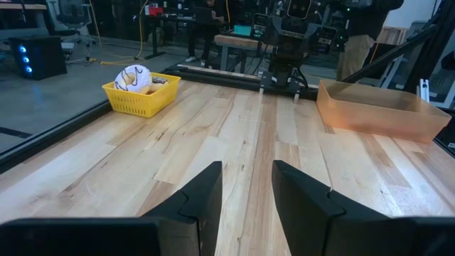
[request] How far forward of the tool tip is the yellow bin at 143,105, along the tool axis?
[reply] It's 37.0 centimetres.
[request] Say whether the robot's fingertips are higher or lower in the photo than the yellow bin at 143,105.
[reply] The robot's fingertips are lower in the photo.
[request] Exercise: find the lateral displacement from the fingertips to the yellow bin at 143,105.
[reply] Around 19.0 centimetres to the left.
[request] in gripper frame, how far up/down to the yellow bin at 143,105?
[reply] It's 5.9 centimetres down in the gripper's frame.
